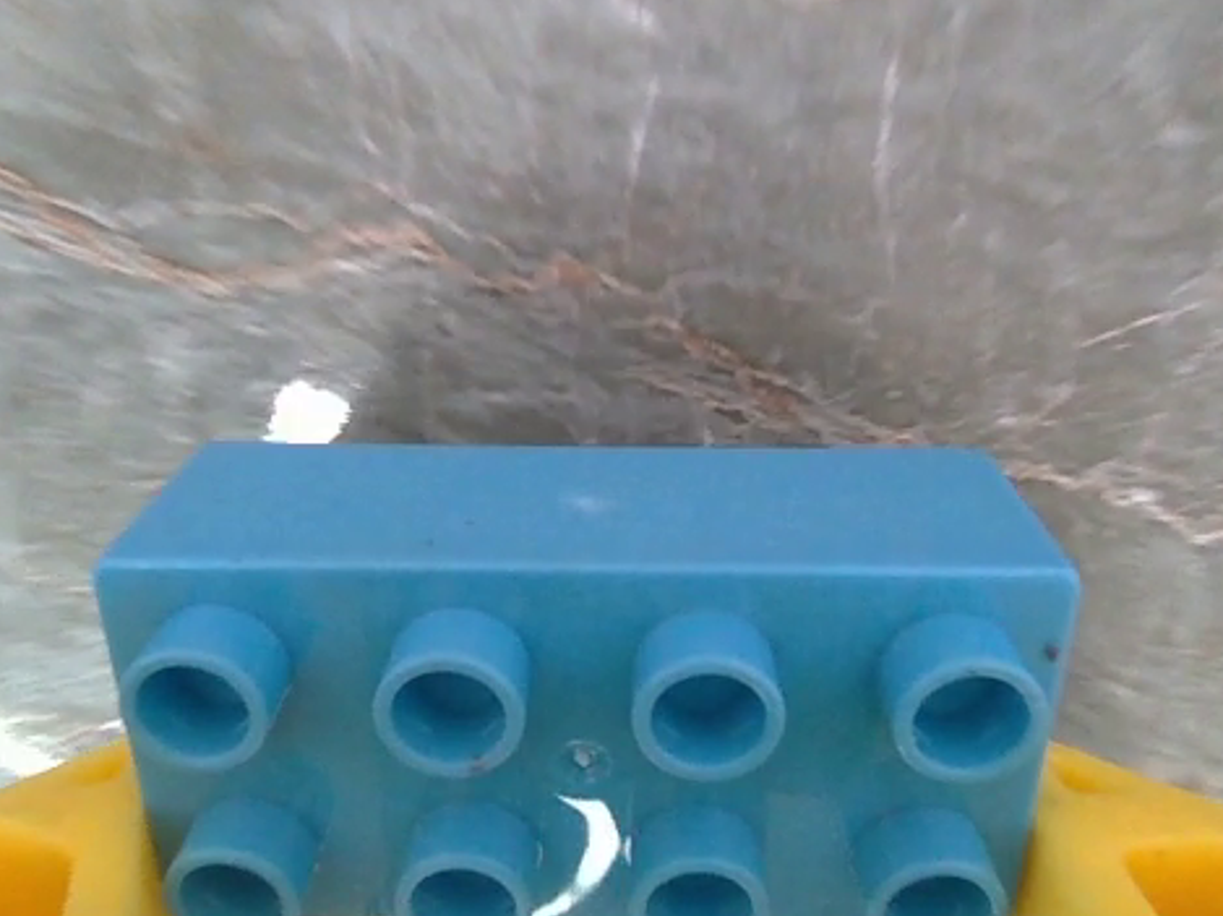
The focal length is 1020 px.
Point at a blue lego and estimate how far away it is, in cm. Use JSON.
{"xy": [700, 698], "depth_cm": 6.9}
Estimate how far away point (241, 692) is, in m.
0.06
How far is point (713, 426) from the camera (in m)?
0.10
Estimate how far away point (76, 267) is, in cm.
10.6
